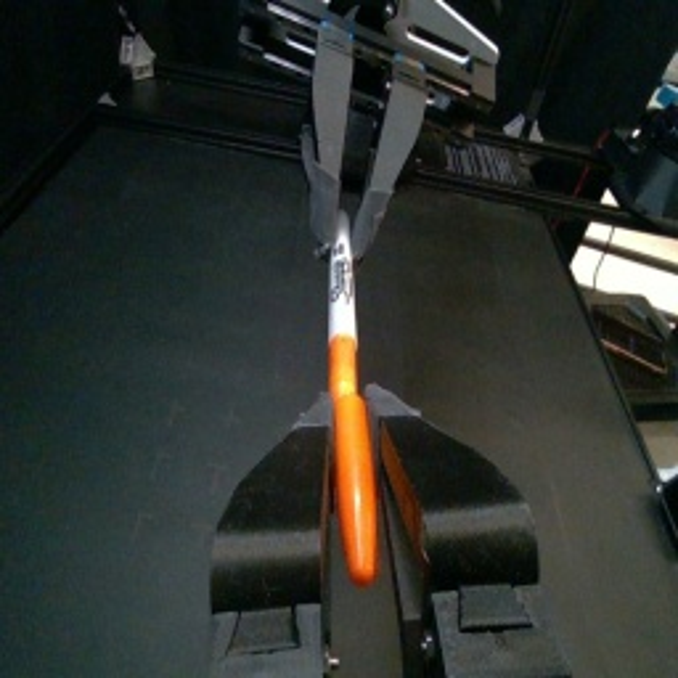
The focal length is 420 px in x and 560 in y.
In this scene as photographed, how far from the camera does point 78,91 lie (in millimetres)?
603

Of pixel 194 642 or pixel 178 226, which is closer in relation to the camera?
pixel 194 642

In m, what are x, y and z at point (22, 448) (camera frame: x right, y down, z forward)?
(-0.261, 0.065, 0.338)

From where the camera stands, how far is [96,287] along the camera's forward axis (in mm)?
447

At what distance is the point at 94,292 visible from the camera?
1.452 ft

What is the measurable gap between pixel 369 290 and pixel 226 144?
1.030 feet

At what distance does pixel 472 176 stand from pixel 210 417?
52.9 cm

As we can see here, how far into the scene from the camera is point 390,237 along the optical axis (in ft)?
1.903

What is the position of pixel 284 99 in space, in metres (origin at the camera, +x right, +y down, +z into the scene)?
(-0.101, -0.341, 0.769)

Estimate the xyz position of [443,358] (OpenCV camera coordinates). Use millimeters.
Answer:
(117, 13, 466)

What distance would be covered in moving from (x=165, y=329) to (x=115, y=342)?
0.157 feet

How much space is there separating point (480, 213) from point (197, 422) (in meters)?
0.495

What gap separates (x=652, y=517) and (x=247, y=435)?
0.389m

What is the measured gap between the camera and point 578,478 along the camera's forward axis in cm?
40.6

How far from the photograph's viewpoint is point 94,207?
0.521 metres

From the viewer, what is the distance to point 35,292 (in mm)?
431

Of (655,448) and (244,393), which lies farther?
(655,448)

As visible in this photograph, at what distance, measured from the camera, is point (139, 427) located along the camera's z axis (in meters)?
0.365

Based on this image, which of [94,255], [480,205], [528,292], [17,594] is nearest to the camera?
[17,594]

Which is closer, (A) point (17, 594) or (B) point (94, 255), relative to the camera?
(A) point (17, 594)

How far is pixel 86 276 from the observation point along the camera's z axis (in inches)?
17.87

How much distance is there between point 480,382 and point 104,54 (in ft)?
2.237

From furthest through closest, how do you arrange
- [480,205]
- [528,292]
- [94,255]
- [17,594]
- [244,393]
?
[480,205] → [528,292] → [94,255] → [244,393] → [17,594]
